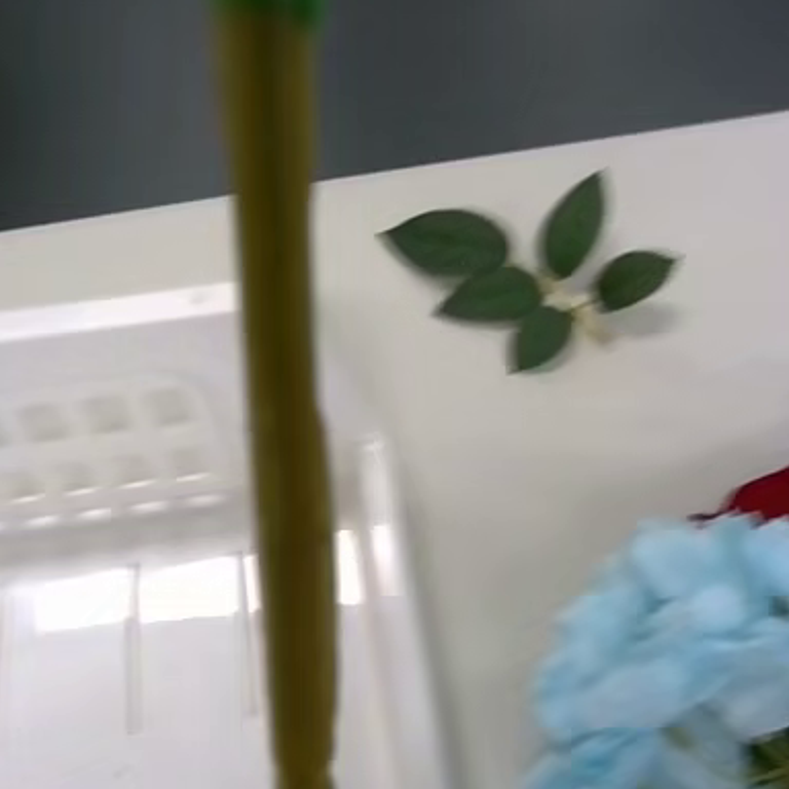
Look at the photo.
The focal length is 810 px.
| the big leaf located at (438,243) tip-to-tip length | 6 cm |
